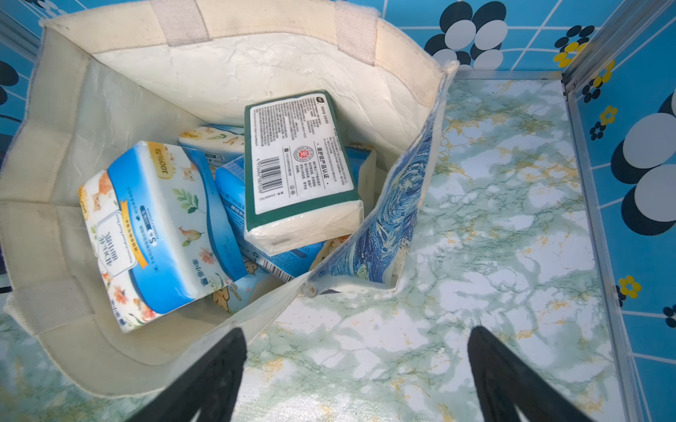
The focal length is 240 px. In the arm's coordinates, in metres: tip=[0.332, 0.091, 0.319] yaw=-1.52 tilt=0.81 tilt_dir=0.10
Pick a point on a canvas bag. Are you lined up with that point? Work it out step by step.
Canvas bag: pixel (144, 69)
Where the gripper would land, going straight down: (363, 308)
Gap right in the picture ≈ -0.208 m
Gap up in the picture ≈ 0.210 m
Picture right, in the arm's axes = (cos(yaw), sin(yaw)) = (cos(-1.52), sin(-1.52)) = (0.051, -0.999)
Picture up, in the arm's axes = (-sin(yaw), cos(yaw)) = (0.999, 0.051)
Move = gap right * picture right + gap up * picture up = -0.208 * (0.051, -0.999) + 0.210 * (0.999, 0.051) = (0.199, 0.219) m
Target = tip + move = (0.332, 0.091) + (0.199, 0.219) = (0.531, 0.310) m
Distance to move = sqrt(0.199^2 + 0.219^2) = 0.296 m
Lined up (within 0.02 m)? 0.296 >= 0.02, so no
